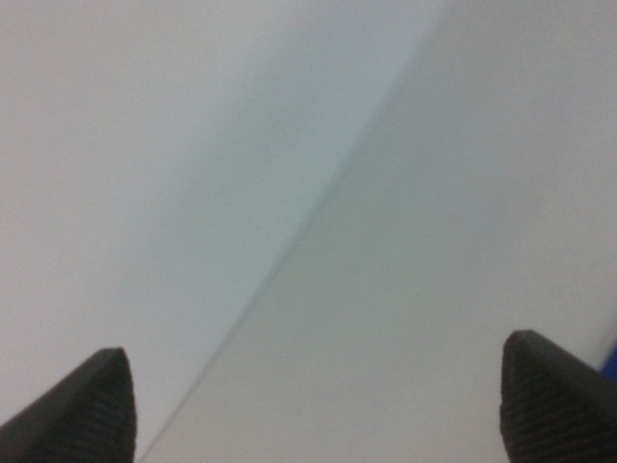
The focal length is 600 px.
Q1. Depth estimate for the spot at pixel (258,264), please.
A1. About 61.2 cm from the camera.

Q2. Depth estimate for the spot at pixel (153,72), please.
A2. About 47.0 cm from the camera.

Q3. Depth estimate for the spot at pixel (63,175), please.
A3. About 44.5 cm from the camera.

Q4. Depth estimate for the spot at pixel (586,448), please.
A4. About 8.9 cm from the camera.

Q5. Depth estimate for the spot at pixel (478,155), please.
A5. About 57.2 cm from the camera.

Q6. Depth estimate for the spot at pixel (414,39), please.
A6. About 66.6 cm from the camera.

